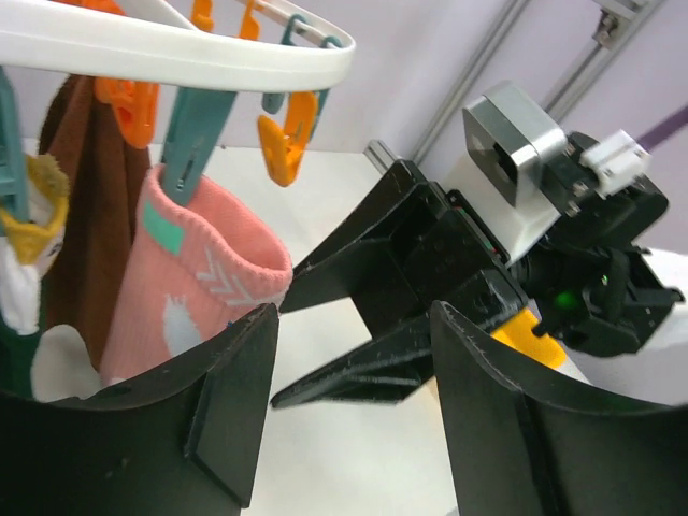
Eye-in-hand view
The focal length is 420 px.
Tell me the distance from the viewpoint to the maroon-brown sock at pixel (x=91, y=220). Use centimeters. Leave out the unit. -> 30.4
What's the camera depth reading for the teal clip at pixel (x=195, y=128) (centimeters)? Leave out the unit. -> 15.7
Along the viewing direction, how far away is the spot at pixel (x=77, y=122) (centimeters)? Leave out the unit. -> 25.0
